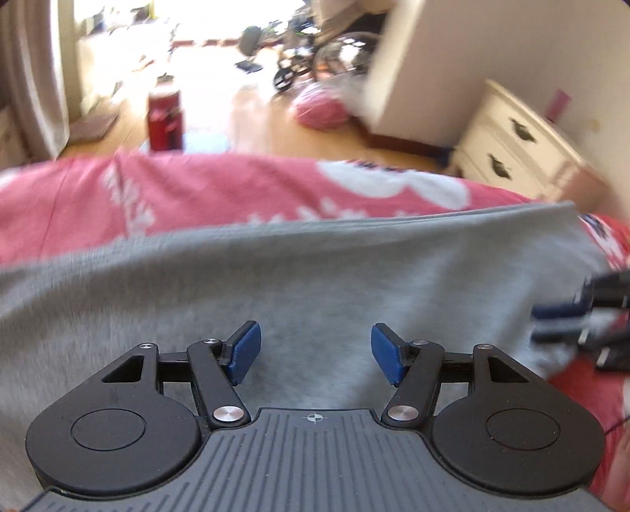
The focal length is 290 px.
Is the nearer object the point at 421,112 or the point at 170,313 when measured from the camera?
the point at 170,313

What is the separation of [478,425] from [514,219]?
1.111 feet

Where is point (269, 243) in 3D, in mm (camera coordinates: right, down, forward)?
(-31, -10, 191)

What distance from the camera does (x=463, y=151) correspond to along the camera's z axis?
115.5 centimetres

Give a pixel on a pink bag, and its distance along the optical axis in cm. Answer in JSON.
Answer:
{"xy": [321, 110], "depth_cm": 125.6}

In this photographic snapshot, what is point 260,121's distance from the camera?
1.288 meters

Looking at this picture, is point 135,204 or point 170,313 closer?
point 170,313

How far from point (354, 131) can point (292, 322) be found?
55.22 inches

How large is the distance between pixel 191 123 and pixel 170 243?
1.285 meters

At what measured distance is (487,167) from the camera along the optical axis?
102.8 centimetres

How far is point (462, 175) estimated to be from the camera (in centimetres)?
119.4

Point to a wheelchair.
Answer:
(327, 59)

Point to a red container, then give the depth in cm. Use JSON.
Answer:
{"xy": [165, 118], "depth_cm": 43.9}

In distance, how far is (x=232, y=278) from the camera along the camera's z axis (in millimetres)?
177

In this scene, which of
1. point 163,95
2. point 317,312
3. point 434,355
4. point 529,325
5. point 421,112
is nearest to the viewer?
point 434,355

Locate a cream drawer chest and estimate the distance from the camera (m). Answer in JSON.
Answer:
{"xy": [523, 145], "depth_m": 0.824}

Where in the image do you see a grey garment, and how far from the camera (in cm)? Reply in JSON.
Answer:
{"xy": [315, 272], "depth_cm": 19.7}

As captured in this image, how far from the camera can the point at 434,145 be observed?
1.355 meters

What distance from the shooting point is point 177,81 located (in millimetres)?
1465

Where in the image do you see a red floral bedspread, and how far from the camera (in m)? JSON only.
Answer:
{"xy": [197, 193], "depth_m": 0.227}

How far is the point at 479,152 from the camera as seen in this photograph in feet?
3.459

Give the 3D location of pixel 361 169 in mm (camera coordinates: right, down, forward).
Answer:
(49, -98, 310)

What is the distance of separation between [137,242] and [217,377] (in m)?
0.130
